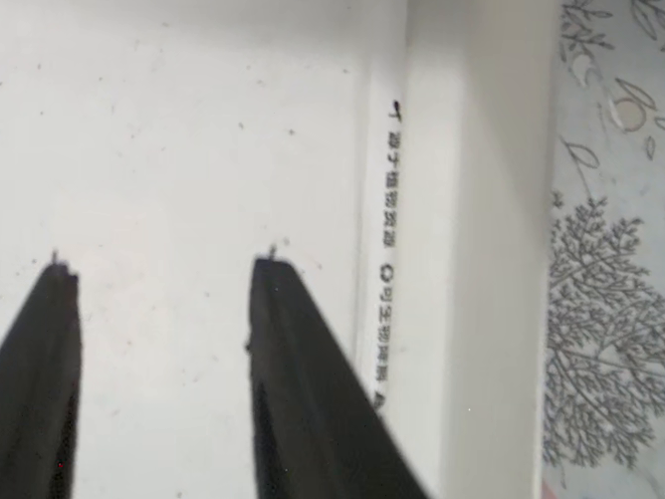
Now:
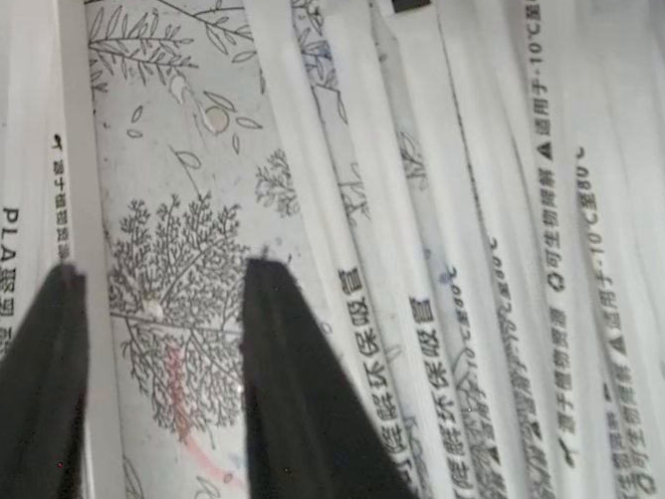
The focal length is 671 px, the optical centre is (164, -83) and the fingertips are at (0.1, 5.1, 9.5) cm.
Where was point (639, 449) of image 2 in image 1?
out of view
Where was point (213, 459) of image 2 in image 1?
[561, 498]
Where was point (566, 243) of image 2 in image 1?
out of view
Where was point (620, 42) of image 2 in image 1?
out of view
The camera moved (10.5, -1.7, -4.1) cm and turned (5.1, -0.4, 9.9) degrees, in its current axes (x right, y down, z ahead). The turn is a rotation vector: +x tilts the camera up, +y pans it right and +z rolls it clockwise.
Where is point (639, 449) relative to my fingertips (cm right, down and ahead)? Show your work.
Match in image 1: out of view, so can't triangulate
Depth ≈ 15.8 cm
Right of the camera ≈ 11.2 cm
Down from the camera ≈ 11.7 cm
From the fingertips = (right, down, depth) − fingertips = (11.2, 11.7, 15.8) − (0.1, 5.1, 9.5) = (11.1, 6.6, 6.3) cm
Between the fingers? no
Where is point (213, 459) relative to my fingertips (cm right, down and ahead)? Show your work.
Match in image 1: (561, 498)
Lens distortion: small
Corrected for the turn = (561, 498) rotated by (-5.1, 0.4, -9.9) degrees = (708, 527)
Disparity in x = 708 − 213 = 495 px
Pixels from centre = 708 − 164 = 544 px
Depth = (focal length × move right − pixels from centre × move ahead) ÷ disparity = (671 × 10.5 − 544 × (-4.1)) ÷ 495 = (7045.5 − (-2230.4)) ÷ 495 = 9275.9 ÷ 495 = 18.7 cm
Right of the camera ≈ 1.4 cm
Down from the camera ≈ 14.1 cm
From the fingertips = (right, down, depth) − fingertips = (1.4, 14.1, 18.7) − (0.1, 5.1, 9.5) = (1.3, 9.0, 9.2) cm
Between the fingers? no
